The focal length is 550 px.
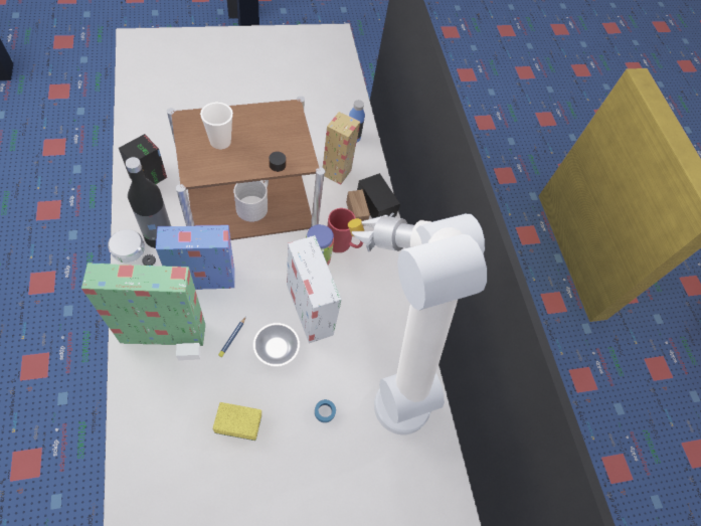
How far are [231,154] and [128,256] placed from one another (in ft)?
1.25

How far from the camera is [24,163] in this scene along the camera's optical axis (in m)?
2.31

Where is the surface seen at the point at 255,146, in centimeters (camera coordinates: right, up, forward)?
(-22.8, 28.1, 132.3)

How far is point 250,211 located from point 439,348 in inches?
27.05

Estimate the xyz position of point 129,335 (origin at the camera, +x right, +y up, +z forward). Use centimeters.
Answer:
(-51.1, -16.7, 125.8)

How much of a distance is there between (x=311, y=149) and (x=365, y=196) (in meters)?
0.27

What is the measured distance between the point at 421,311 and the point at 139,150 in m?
0.92

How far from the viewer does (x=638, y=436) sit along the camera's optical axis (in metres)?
2.03

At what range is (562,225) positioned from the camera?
2371 millimetres

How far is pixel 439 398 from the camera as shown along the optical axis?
1172 millimetres

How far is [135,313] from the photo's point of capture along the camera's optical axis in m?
1.15

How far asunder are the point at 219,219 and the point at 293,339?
0.40m

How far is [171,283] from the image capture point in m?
1.07

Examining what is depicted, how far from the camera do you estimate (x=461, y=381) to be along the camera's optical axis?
5.238 feet

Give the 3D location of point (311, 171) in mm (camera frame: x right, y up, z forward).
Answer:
(-93, 217, 1304)

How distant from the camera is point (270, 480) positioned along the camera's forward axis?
1191mm

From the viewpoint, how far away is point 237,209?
148.1 cm

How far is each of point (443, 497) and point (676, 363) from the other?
1.48 meters
